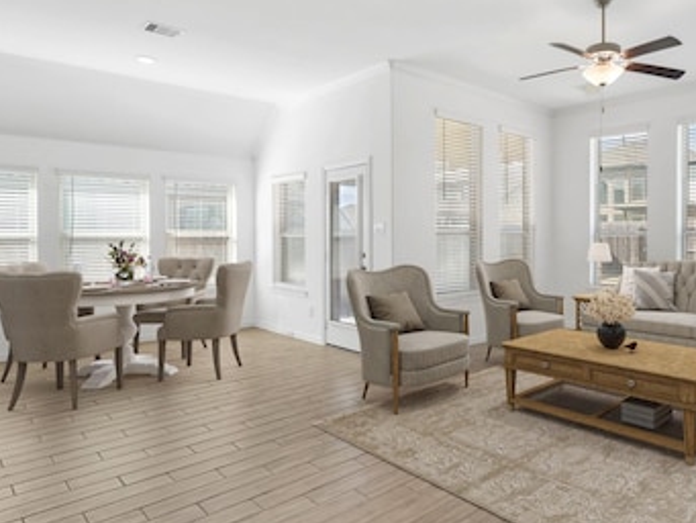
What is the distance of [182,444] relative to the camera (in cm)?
378

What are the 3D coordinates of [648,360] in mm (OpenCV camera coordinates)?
(1946, 647, 3208)

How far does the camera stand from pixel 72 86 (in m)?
6.18

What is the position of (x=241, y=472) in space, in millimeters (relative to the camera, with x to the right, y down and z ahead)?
(-546, 1171, 3272)

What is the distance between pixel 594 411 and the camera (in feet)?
11.5

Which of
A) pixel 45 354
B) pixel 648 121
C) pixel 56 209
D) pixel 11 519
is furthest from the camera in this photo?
pixel 56 209

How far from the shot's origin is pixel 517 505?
8.48ft

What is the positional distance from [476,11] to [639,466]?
132 inches

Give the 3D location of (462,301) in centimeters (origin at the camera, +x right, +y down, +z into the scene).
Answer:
(137, 46, 617)

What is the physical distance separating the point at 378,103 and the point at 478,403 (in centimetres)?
315

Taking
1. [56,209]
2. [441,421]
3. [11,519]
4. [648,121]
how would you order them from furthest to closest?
[56,209]
[648,121]
[441,421]
[11,519]

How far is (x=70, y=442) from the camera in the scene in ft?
13.0

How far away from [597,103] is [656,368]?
4.51 metres

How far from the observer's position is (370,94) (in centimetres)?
561

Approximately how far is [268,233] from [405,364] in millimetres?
4065

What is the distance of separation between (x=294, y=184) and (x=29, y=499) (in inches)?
179

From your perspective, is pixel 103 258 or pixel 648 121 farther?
pixel 103 258

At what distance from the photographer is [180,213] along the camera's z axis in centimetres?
756

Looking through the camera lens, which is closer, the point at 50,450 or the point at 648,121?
the point at 50,450

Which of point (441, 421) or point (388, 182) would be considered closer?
point (441, 421)

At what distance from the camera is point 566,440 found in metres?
3.25

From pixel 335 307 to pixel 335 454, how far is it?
3.08 metres

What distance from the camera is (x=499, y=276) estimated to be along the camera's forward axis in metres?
5.73
